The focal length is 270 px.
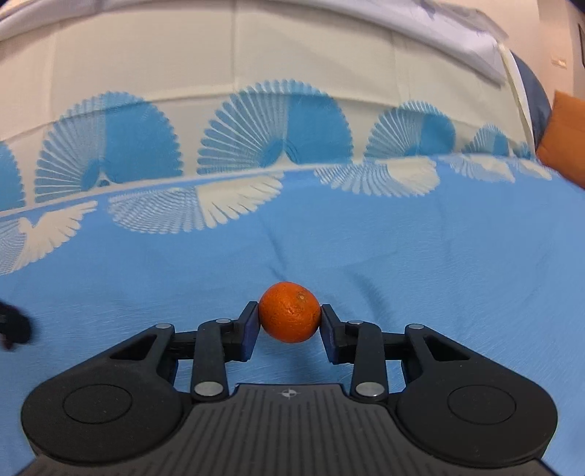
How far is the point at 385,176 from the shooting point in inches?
16.58

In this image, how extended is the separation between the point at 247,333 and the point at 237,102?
0.388m

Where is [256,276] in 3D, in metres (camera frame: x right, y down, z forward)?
(-0.029, 0.026, 0.227)

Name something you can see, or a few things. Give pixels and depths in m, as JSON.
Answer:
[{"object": "mandarin", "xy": [290, 312], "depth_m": 0.129}]

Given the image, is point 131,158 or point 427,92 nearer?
point 131,158

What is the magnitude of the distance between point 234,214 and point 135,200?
172 millimetres

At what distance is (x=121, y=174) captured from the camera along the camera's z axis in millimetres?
360

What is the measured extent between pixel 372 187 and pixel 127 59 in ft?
1.432

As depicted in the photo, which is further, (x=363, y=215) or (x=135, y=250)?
(x=363, y=215)

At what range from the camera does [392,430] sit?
0.042 meters

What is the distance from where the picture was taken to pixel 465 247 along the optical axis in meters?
0.261

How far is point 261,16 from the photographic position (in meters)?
0.338

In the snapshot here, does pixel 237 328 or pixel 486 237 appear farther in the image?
pixel 486 237

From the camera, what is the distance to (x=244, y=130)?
405mm

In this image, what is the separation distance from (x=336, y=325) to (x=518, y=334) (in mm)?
180

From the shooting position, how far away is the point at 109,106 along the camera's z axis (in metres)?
0.313

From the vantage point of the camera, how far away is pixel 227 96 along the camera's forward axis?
0.376m

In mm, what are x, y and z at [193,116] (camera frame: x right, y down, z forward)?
(-151, -198, 371)
